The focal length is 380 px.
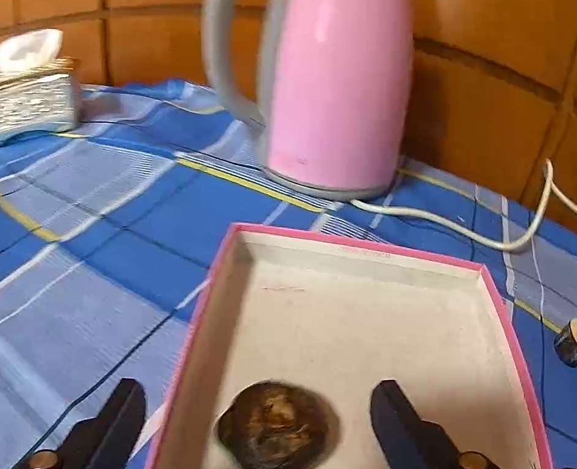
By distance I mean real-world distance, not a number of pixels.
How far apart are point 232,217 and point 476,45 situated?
364 mm

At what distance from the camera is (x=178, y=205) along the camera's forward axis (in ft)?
1.053

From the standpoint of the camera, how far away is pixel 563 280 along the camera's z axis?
317 millimetres

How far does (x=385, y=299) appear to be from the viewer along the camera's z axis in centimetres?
25.3

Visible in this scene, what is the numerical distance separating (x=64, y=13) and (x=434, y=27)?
28.32 inches

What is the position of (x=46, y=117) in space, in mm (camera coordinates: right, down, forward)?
(-342, -181, 445)

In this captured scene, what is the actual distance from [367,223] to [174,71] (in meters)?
0.476

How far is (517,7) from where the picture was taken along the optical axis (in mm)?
330

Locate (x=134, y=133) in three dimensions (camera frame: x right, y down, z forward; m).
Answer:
(-0.195, -0.135, 0.447)

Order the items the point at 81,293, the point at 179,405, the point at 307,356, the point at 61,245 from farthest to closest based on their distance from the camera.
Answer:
the point at 61,245
the point at 81,293
the point at 307,356
the point at 179,405

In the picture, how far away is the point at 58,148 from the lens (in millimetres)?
419

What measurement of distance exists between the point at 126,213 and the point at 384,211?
0.230 metres

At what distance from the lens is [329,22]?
267 mm

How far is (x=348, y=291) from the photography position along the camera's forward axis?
0.254 metres

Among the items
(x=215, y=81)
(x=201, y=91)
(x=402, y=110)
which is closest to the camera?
(x=215, y=81)

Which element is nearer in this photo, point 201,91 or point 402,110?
point 402,110

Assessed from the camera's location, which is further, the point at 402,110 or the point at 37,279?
the point at 402,110

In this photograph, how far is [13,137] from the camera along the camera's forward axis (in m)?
0.439

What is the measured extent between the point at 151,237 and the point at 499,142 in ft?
1.401

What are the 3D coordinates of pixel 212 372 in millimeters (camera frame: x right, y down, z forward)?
(-40, 72, 186)

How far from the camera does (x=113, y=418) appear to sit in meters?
0.074

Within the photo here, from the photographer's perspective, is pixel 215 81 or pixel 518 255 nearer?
pixel 215 81
